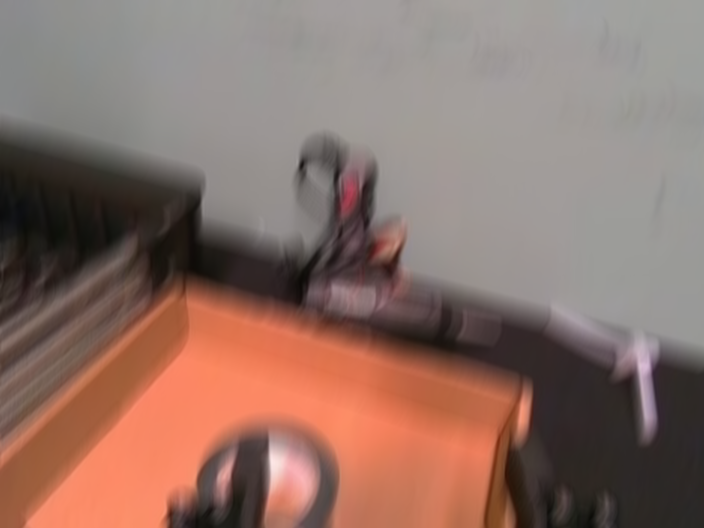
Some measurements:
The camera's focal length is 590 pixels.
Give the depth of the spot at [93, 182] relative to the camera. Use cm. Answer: around 33.5 centimeters
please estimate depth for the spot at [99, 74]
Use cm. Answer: around 43.3 centimeters
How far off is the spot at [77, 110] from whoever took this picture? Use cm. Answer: around 45.7 centimeters
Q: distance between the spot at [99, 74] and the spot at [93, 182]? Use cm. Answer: around 13.9 centimeters
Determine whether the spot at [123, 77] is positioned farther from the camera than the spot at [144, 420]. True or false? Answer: true
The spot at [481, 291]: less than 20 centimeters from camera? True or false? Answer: false
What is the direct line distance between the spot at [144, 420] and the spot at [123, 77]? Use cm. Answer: around 25.2 centimeters
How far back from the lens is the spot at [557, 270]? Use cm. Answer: around 38.1 centimeters
